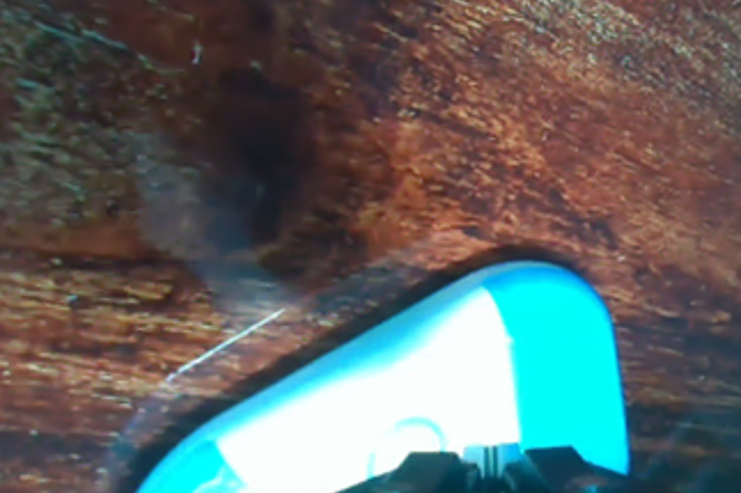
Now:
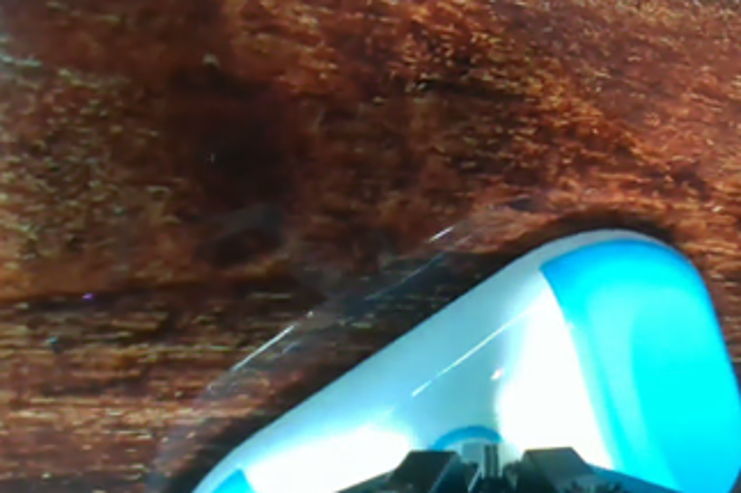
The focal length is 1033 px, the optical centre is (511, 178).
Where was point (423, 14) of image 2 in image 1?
[423, 53]
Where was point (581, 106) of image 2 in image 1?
[529, 150]
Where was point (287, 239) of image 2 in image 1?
[282, 233]
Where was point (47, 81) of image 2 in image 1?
[126, 62]
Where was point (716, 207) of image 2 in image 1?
[620, 257]
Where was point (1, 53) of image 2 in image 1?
[96, 33]
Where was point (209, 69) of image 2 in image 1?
[253, 73]
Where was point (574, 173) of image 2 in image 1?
[516, 208]
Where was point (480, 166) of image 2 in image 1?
[444, 190]
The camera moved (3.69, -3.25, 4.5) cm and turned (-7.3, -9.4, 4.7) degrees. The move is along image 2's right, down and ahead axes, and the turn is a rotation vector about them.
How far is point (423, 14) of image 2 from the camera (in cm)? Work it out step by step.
Match in image 1: (423, 53)
Lens distortion: small
With the camera's turn undone = (423, 53) rotated by (7.3, 9.4, -4.7) degrees = (577, -82)
Disparity in x = 577 - 423 = 154 px
Pixels from centre = 577 - 511 = 66 px
Depth = (focal length · move right - pixels from centre · move ahead) / disparity = (1033 · 3.69 - 66 · 4.5) / 154 = (3811.77 - 297) / 154 = 3514.77 / 154 = 22.8 cm
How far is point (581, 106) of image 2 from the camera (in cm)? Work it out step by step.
Match in image 1: (529, 150)
Lens distortion: small
With the camera's turn undone = (529, 150) rotated by (7.3, 9.4, -4.7) degrees = (694, 7)
Disparity in x = 694 - 581 = 113 px
Pixels from centre = 694 - 511 = 183 px
Depth = (focal length · move right - pixels from centre · move ahead) / disparity = (1033 · 3.69 - 183 · 4.5) / 113 = (3811.77 - 823.5) / 113 = 2988.27 / 113 = 26.4 cm
